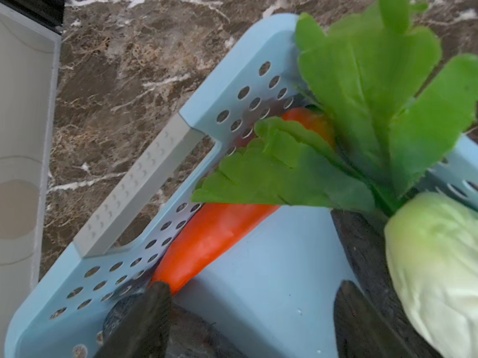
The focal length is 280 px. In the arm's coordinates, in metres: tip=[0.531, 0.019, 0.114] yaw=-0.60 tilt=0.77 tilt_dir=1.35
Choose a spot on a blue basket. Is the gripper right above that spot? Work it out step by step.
Blue basket: at (265, 292)
Where the gripper would land: (298, 258)
Offset right in the image ≈ -0.023 m
Offset up in the image ≈ -0.020 m
Image right, in the arm's axes = (cos(yaw), sin(yaw)) = (cos(-0.60), sin(-0.60)) = (0.825, -0.565)
Image up, in the arm's axes = (-sin(yaw), cos(yaw)) = (0.565, 0.825)
Move = offset right × image right + offset up × image up = -0.023 × (0.825, -0.565) + (-0.020) × (0.565, 0.825) = (-0.030, -0.004) m
Target = tip + move = (0.531, 0.019) + (-0.030, -0.004) = (0.501, 0.015) m
Distance to move = √((-0.030)² + (-0.004)²) = 0.030 m
Lined up (within 0.02 m)? 0.030 ≥ 0.02, so no
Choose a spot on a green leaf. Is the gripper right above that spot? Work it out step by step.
Green leaf: at (427, 130)
Where the gripper would land: (298, 258)
Offset right in the image ≈ 0.060 m
Offset up in the image ≈ 0.051 m
Image right, in the arm's axes = (cos(yaw), sin(yaw)) = (cos(-0.60), sin(-0.60)) = (0.825, -0.565)
Image up, in the arm's axes = (-sin(yaw), cos(yaw)) = (0.565, 0.825)
Move = offset right × image right + offset up × image up = 0.060 × (0.825, -0.565) + 0.051 × (0.565, 0.825) = (0.078, 0.008) m
Target = tip + move = (0.531, 0.019) + (0.078, 0.008) = (0.609, 0.027) m
Distance to move = √(0.078² + 0.008²) = 0.078 m
Lined up (within 0.02 m)? 0.078 ≥ 0.02, so no
